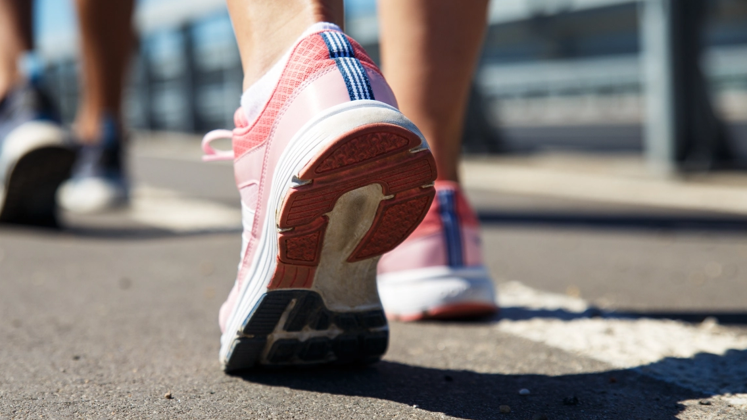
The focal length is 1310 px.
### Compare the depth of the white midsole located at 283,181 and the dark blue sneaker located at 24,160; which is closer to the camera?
The white midsole

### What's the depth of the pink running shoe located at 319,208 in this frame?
28.3 in

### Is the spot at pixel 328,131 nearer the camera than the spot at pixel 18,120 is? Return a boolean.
True

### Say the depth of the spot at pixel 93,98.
65.3 in

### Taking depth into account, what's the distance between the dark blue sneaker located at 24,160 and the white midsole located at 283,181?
24.8 in

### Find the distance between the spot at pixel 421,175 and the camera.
28.3 in

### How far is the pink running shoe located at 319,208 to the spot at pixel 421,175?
2.3 in

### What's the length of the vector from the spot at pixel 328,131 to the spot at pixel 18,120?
26.8 in

